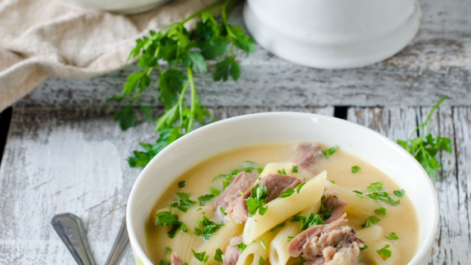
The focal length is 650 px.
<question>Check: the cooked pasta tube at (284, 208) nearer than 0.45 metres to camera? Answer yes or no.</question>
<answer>Yes.</answer>
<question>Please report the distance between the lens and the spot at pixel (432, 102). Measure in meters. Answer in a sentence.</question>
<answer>The image puts the spot at pixel (432, 102) at a depth of 0.445 metres.</answer>
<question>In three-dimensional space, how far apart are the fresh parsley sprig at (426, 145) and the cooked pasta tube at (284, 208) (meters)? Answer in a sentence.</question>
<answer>The fresh parsley sprig at (426, 145) and the cooked pasta tube at (284, 208) are 0.152 metres apart.</answer>
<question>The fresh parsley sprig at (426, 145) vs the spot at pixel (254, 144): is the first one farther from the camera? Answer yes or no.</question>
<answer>Yes.</answer>
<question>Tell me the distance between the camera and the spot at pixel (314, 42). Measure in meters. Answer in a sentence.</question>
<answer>From the lens, the spot at pixel (314, 42) is about 0.414 metres away.</answer>
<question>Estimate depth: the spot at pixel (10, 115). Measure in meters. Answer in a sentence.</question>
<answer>Relative to the camera, the spot at pixel (10, 115) sits at a depth of 0.461 metres.</answer>
